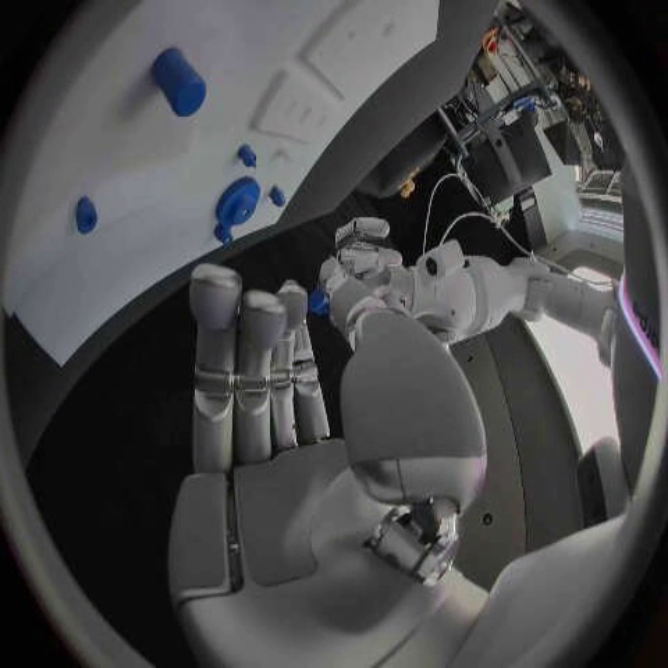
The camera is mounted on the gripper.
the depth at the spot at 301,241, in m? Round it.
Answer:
1.16 metres from the camera.
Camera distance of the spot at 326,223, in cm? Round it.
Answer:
I'd say 144 centimetres.
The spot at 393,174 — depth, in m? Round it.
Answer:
1.08 metres from the camera.
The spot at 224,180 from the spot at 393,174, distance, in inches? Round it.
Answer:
Looks like 52 inches.
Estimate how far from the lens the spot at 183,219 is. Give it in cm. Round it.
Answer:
About 14 centimetres.
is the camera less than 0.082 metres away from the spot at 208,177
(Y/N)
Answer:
N
